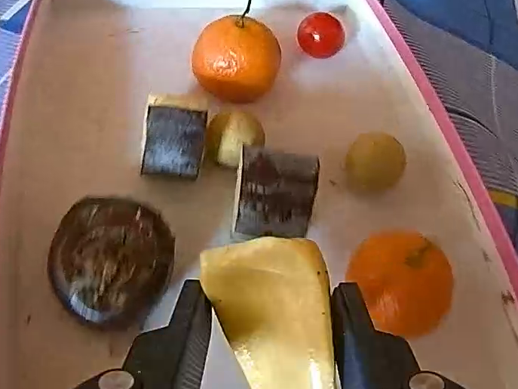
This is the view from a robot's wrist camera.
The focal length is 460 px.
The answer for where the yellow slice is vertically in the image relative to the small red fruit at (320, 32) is down.
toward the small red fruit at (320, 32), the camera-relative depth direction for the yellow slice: farther
